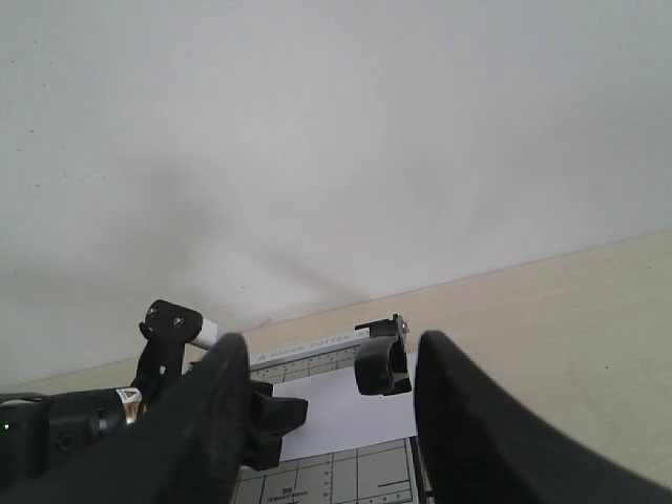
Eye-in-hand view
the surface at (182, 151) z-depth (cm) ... 62.6
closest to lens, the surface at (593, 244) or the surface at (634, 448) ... surface at (634, 448)
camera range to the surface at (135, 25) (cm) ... 56.5
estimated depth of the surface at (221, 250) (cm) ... 68.3
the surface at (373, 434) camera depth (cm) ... 43.7
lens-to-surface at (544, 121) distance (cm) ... 59.1
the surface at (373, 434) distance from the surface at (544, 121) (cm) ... 39.1
